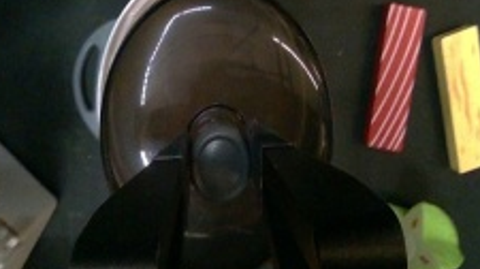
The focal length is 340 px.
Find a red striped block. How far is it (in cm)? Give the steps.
Position in the image: (404, 26)
Endpoints: (377, 74), (412, 81)
Apparent size = sqrt((412 - 377)^2 + (81 - 74)^2) = 36 px
True size: about 2.6 cm
Distance from the camera = focal length * true size / apparent size = 340 * 2.6 / 36 = 24.6 cm
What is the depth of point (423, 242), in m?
0.223
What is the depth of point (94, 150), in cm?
25.4
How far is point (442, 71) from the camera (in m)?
0.236
